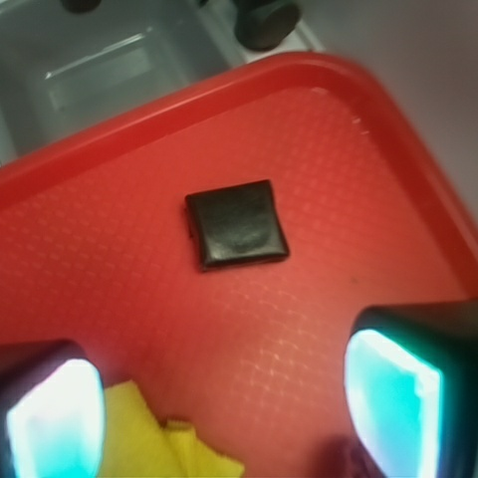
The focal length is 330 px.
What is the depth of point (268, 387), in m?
0.168
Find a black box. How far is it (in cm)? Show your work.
Location: (236, 223)
Opposite edges: (192, 235), (278, 219)
Size in pixels = sqrt((278 - 192)^2 + (235 - 219)^2) = 87 px
Real size ≈ 4.4 cm
Depth = focal length * real size / size in pixels = 330 * 4.4 / 87 = 16.7 cm
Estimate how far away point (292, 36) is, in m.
0.230
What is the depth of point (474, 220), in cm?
18.3
